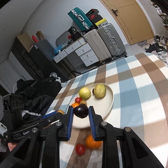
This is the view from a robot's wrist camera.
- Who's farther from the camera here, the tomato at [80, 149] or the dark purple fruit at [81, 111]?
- The tomato sits farther back.
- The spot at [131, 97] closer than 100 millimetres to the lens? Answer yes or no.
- no
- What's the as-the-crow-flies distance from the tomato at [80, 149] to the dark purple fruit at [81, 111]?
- About 13.3 centimetres.
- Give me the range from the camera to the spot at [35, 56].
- That's 189.2 centimetres.
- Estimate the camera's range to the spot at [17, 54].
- Its depth is about 201.6 centimetres.
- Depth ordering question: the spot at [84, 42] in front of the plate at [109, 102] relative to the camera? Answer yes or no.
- no
